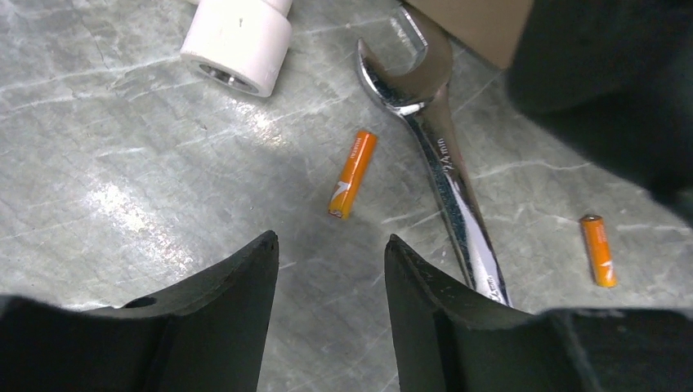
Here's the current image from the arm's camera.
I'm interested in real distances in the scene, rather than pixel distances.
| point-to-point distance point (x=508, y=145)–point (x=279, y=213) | 0.130 m |
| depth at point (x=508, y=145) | 0.194 m |
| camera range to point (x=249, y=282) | 0.105 m |
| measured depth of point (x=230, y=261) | 0.109 m |
